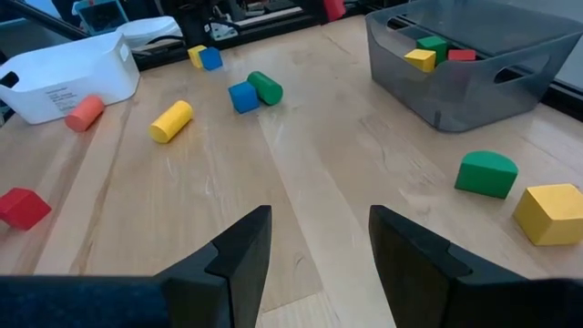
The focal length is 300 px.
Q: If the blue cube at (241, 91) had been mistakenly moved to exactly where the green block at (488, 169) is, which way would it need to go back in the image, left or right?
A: left
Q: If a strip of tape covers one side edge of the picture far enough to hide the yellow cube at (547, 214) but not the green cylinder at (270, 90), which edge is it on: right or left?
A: right
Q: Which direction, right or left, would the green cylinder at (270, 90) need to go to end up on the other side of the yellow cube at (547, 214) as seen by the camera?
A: right
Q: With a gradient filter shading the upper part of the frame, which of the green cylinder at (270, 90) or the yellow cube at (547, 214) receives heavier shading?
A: the green cylinder
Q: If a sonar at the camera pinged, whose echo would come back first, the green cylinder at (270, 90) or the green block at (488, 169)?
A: the green block
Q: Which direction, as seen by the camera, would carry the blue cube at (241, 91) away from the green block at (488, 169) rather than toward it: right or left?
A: left
